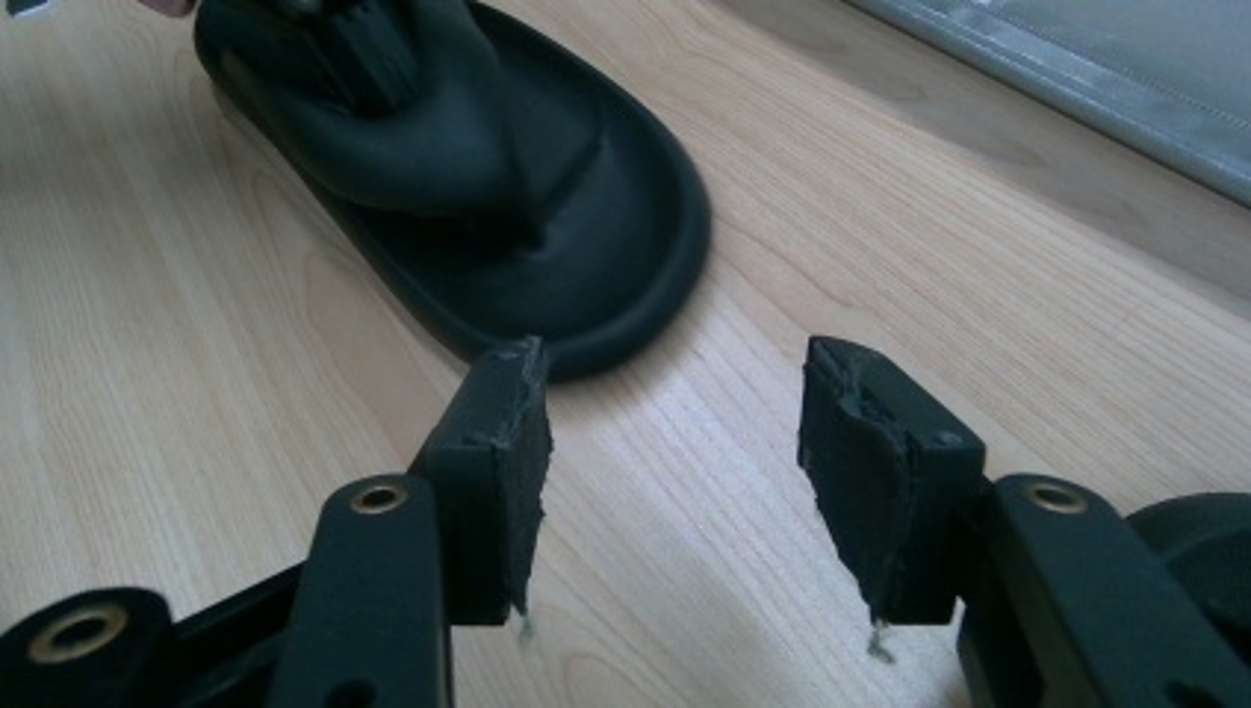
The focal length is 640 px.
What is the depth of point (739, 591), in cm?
16.4
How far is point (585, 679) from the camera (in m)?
0.158
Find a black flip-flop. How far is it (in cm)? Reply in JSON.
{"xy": [503, 178], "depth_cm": 18.9}
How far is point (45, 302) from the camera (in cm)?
24.3
